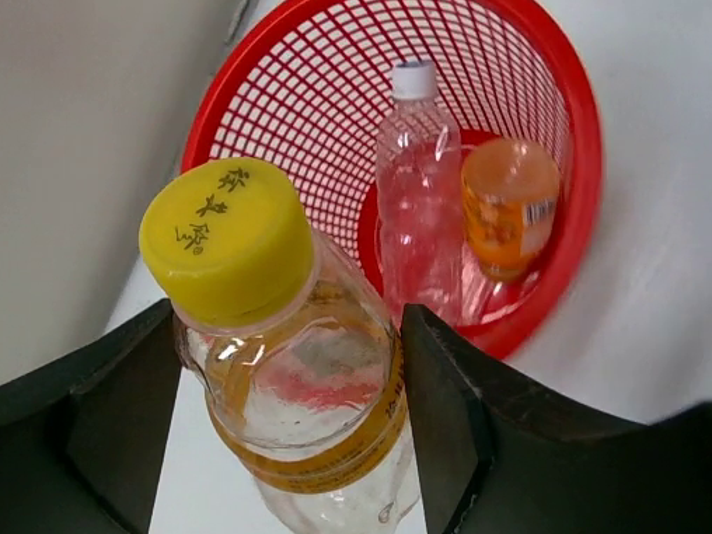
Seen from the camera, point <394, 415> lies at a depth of 0.142 m.
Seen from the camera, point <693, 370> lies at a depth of 0.411 m.
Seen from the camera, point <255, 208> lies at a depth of 0.103 m.
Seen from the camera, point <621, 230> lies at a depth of 0.438 m.
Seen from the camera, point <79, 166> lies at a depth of 0.583 m.
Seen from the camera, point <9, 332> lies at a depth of 0.615 m.
